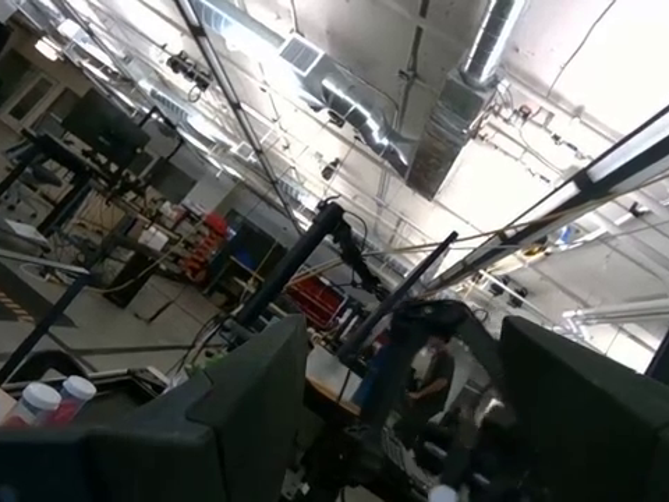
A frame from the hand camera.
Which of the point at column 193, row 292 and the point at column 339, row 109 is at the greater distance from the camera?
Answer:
point at column 193, row 292
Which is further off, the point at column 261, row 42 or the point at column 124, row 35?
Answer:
point at column 124, row 35
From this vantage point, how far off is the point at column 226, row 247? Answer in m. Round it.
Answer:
4.4
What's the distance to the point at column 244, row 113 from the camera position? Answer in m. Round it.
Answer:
4.5
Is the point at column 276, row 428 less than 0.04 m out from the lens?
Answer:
No
